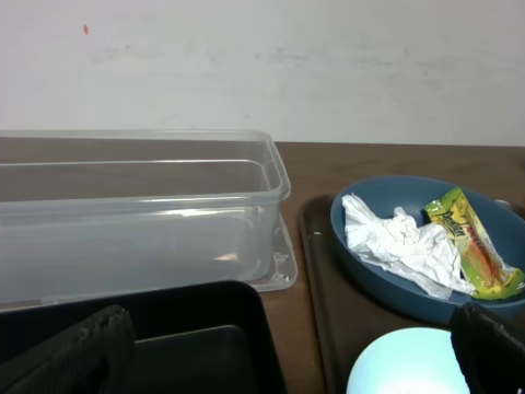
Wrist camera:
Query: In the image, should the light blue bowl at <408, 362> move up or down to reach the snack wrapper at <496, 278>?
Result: up
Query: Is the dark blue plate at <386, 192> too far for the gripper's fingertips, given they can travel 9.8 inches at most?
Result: yes
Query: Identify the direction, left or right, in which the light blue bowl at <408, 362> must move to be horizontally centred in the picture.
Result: left
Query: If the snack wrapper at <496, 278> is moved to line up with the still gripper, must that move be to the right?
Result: no
